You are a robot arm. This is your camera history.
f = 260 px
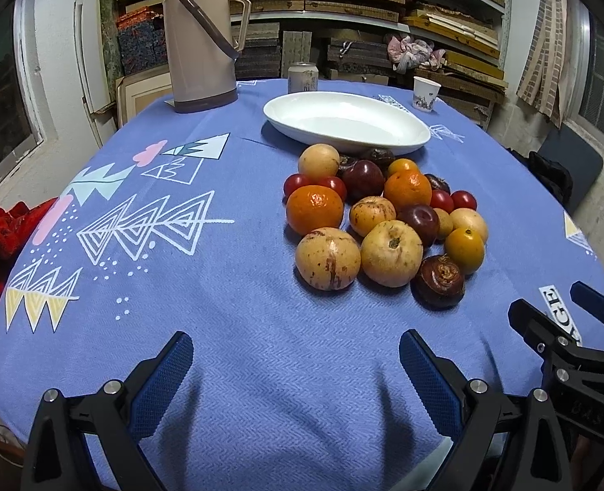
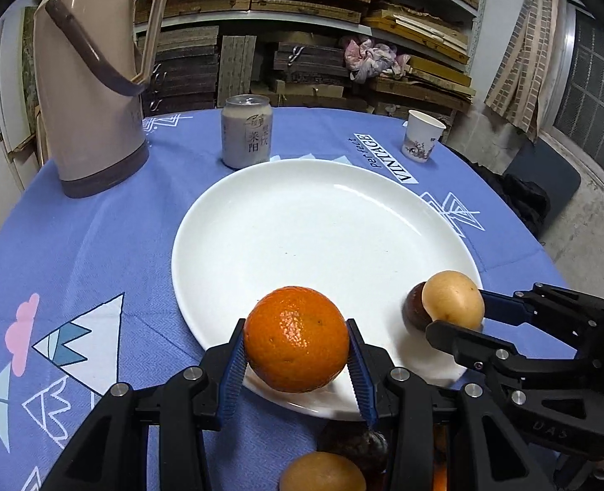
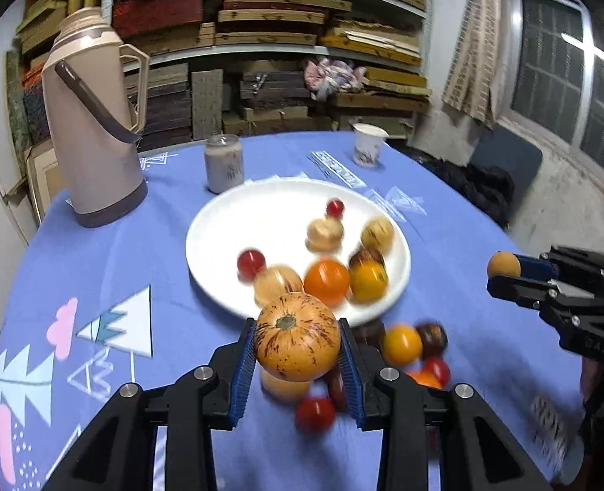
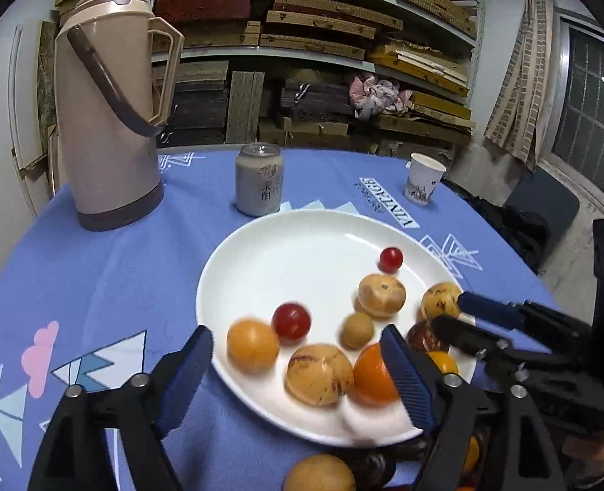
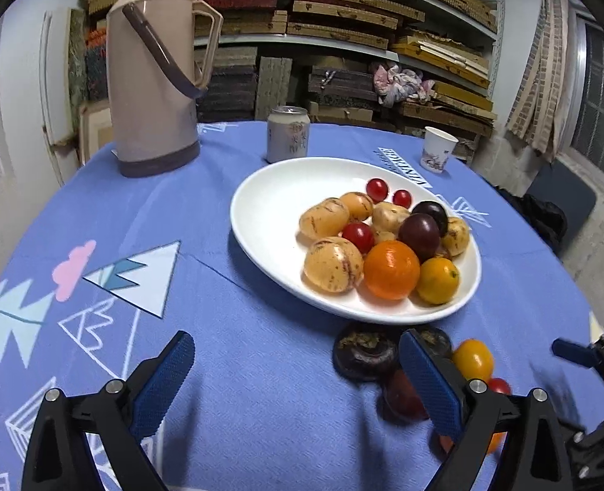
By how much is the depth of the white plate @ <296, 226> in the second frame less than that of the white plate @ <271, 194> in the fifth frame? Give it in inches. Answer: 1.6
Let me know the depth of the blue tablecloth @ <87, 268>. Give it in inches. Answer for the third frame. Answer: 10.4
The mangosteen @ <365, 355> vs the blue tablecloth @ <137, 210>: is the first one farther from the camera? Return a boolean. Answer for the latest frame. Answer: false
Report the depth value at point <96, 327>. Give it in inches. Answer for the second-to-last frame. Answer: 6.9
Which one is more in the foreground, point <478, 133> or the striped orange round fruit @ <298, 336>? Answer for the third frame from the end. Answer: striped orange round fruit @ <298, 336>
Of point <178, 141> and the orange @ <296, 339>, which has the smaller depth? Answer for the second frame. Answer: orange @ <296, 339>
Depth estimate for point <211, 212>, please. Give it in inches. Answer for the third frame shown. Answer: 12.3
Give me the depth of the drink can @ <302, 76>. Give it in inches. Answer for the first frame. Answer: 17.5
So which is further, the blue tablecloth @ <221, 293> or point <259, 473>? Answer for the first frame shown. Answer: blue tablecloth @ <221, 293>
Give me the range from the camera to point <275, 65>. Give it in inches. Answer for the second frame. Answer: 39.9
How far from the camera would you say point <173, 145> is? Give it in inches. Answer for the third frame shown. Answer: 47.1
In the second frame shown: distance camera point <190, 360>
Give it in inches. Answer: 5.8
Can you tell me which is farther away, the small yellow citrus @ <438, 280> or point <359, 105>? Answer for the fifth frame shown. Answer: point <359, 105>
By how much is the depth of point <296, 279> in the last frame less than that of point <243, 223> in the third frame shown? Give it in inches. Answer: 5.3
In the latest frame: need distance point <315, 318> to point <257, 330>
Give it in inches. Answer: 1.7
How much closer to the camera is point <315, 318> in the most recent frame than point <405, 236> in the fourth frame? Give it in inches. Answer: 4.2
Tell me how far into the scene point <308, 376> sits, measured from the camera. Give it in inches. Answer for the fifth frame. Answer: 6.0
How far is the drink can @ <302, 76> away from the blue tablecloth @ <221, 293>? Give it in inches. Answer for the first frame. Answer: 18.6
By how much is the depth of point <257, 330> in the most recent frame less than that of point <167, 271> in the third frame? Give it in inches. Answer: 3.9
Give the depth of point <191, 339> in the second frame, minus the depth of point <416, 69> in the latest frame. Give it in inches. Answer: -37.7
